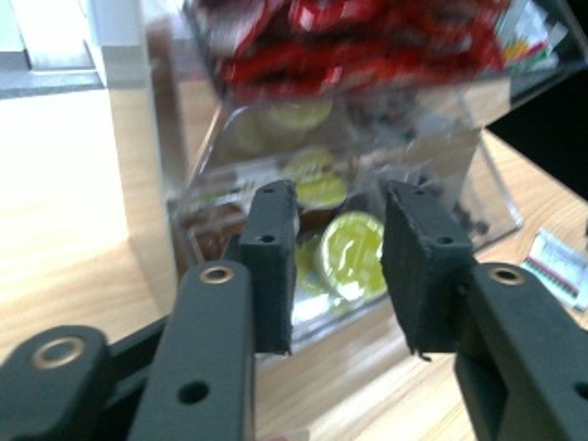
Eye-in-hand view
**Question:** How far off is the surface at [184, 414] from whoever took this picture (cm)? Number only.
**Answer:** 4.8

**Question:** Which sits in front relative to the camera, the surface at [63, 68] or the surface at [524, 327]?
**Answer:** surface at [524, 327]

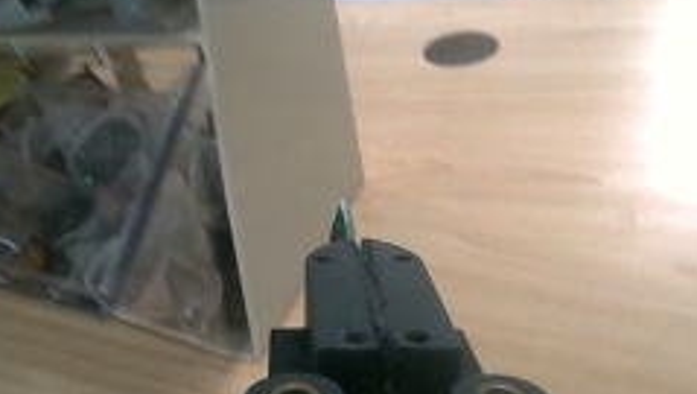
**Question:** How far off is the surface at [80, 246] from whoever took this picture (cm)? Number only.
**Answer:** 22.0

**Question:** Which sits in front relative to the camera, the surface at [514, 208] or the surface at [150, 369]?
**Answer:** surface at [150, 369]

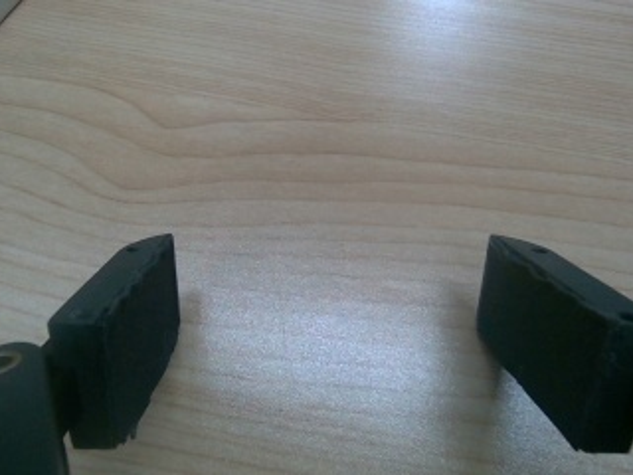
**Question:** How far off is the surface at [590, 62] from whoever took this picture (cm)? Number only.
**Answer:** 15.9

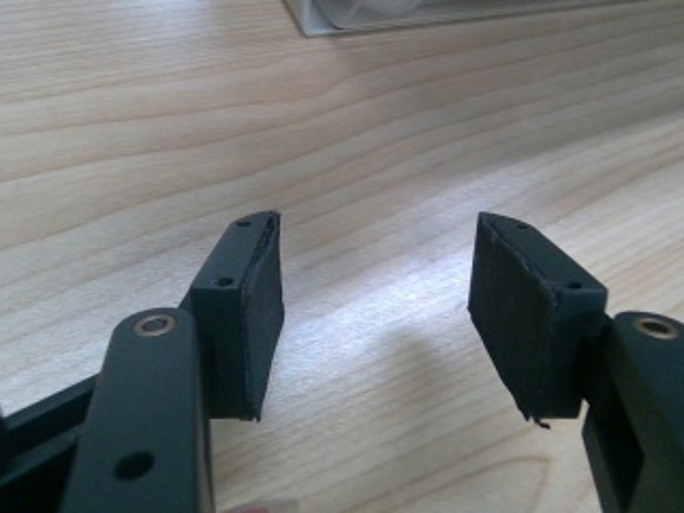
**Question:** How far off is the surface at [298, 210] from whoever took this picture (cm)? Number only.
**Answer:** 12.9

